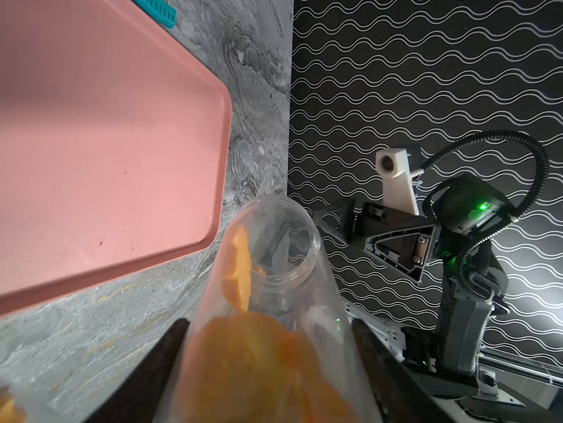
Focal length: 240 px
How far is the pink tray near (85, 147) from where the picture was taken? 0.173 m.
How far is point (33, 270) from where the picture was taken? 0.155 m.
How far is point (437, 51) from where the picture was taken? 0.562 m.
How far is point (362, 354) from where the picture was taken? 0.095 m.
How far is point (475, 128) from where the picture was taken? 0.581 m.
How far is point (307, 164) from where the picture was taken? 0.738 m.
